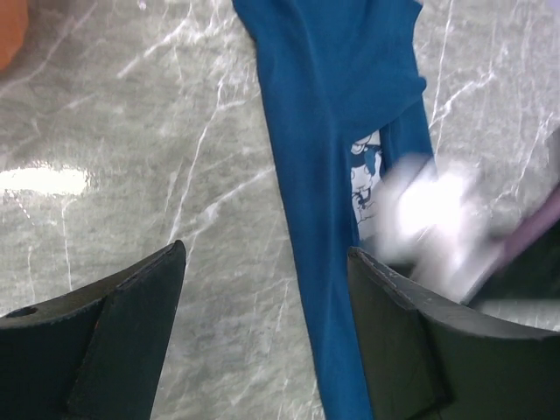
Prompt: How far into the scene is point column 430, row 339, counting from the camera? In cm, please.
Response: ~7 centimeters

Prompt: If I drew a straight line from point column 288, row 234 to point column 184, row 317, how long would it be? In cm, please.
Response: ~12 centimeters

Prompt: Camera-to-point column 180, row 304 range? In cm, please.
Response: ~29 centimeters

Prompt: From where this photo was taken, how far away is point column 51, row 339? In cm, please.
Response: ~6 centimeters

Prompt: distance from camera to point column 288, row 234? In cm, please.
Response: ~34 centimeters

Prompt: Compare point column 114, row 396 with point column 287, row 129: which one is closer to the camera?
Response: point column 114, row 396

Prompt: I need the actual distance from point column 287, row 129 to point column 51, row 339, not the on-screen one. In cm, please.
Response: ~29 centimeters

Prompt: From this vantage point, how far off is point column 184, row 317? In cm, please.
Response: ~29 centimeters

